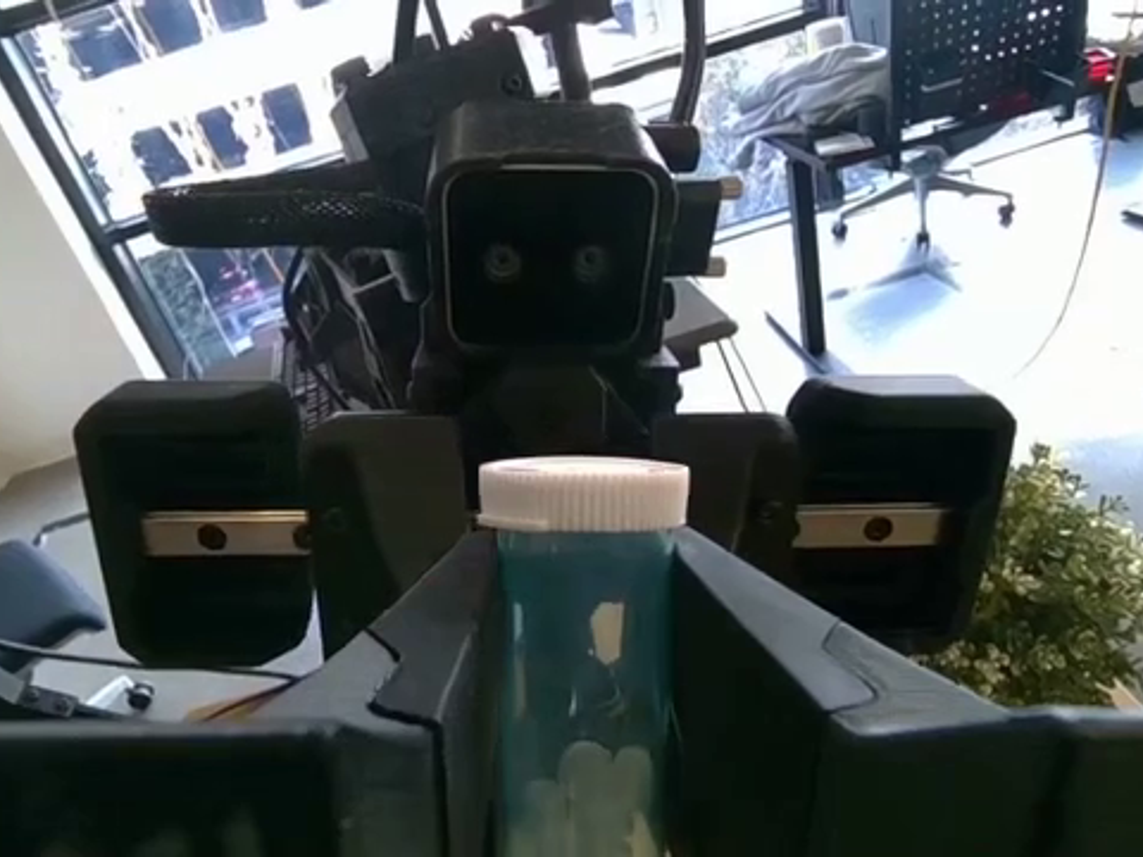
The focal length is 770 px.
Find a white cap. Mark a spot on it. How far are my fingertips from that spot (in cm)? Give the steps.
Where the fingertips would meet: at (589, 563), depth ≈ 10.9 cm
White cap: at (548, 496), depth ≈ 9.4 cm
Ahead = object depth − fingertip depth = 9.4 − 10.9 = -1.5 cm
Right of the fingertips ≈ -0.6 cm
Down from the fingertips ≈ -1.1 cm
Straight-line distance = √(ahead² + right² + down²) = √((-1.5)² + (-0.6)² + (-1.1)²) = 2.0 cm
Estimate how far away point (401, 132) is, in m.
0.220
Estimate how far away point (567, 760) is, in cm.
9.2
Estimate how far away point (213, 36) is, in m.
2.747
